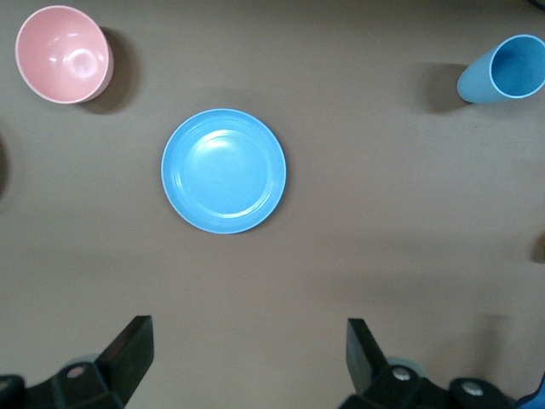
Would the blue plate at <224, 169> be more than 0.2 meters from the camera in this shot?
Yes
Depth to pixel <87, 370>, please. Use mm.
Around 108 millimeters.
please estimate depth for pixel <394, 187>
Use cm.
It's 54.6 centimeters away.
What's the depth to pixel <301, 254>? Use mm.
About 565 millimeters.
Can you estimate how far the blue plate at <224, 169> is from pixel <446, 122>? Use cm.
Around 36.9 centimeters.
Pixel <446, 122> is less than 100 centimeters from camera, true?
Yes
